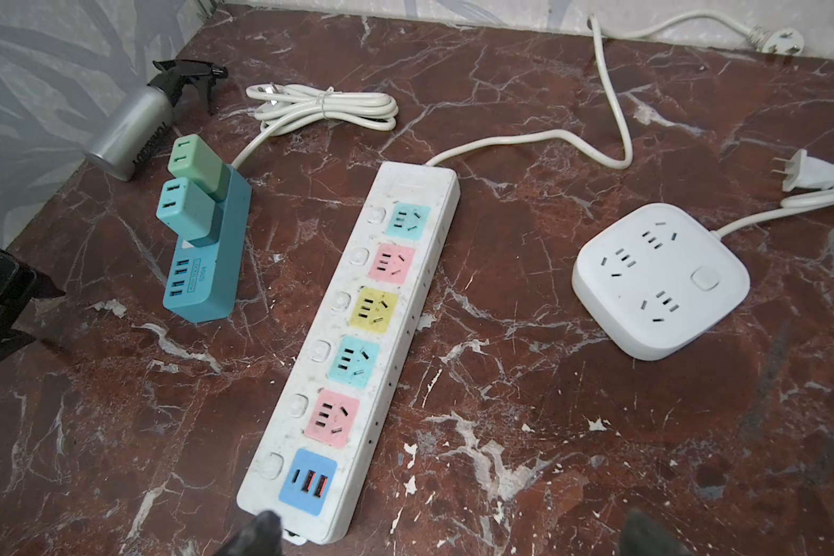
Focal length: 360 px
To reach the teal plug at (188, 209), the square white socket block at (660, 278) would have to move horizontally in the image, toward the left.
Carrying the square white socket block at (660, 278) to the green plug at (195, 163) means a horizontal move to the left in the frame.
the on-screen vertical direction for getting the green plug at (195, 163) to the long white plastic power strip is down
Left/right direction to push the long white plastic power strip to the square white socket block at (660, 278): right.
